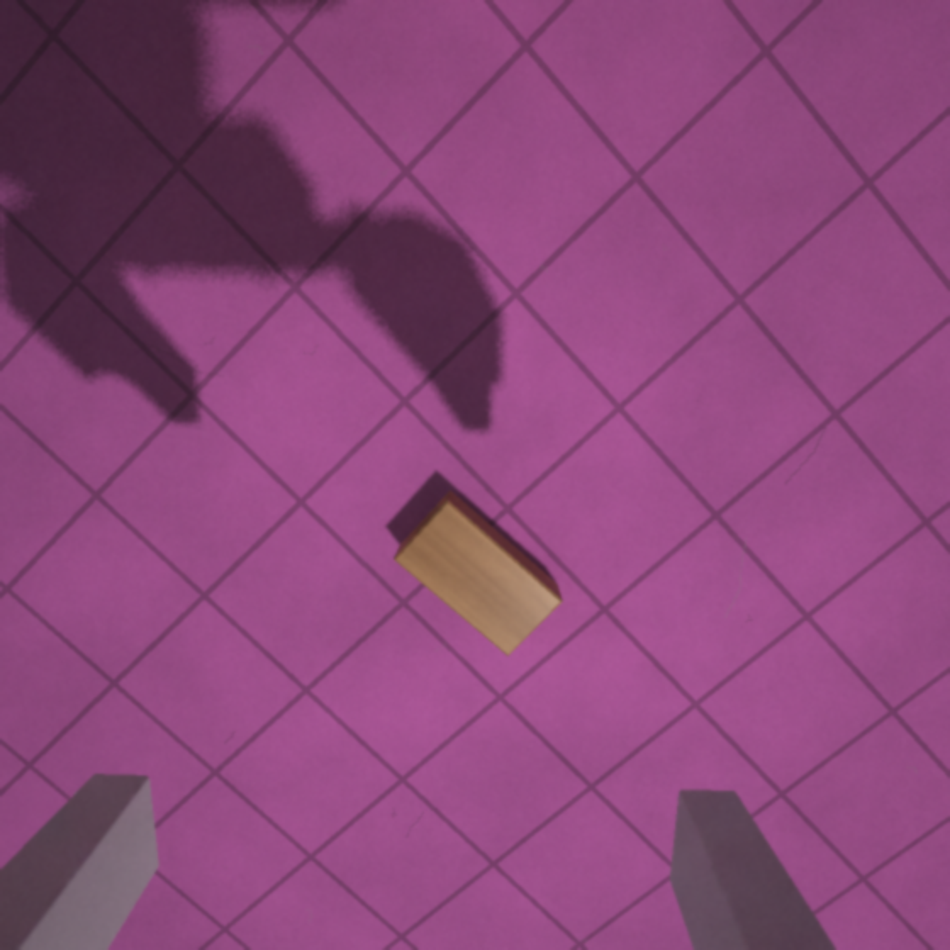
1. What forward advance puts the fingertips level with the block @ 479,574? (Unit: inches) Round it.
4 in.
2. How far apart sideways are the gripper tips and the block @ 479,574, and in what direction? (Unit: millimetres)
Right 10 mm.
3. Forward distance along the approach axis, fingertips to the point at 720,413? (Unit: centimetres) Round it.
13 cm.
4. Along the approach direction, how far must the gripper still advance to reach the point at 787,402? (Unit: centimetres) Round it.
13 cm.
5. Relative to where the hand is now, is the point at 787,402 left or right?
Right.
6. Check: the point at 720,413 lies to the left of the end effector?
No.
